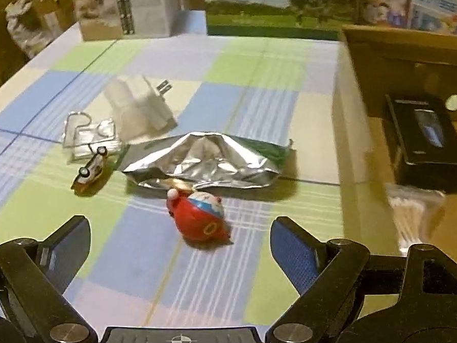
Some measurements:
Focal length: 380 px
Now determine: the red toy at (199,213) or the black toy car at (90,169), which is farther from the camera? The black toy car.
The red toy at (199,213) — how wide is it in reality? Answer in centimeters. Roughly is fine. 5 centimeters.
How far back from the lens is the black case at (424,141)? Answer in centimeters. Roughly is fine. 35 centimeters.
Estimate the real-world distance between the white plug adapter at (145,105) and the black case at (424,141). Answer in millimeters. 324 millimeters.
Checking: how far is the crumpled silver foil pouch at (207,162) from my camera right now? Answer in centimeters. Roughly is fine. 40 centimeters.
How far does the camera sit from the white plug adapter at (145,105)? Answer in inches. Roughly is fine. 18 inches.
